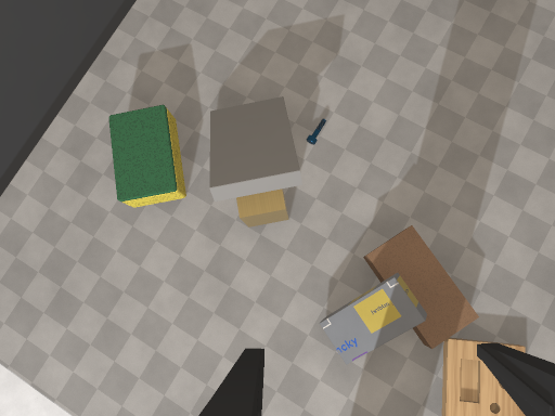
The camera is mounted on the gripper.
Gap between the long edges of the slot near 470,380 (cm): 1.9cm
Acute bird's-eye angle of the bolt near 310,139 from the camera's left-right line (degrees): 58 deg
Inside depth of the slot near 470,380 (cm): 0.6cm
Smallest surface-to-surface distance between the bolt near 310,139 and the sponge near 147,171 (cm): 14.4cm
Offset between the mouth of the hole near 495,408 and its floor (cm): 1.0cm
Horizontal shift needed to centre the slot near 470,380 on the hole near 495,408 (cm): 3.2cm
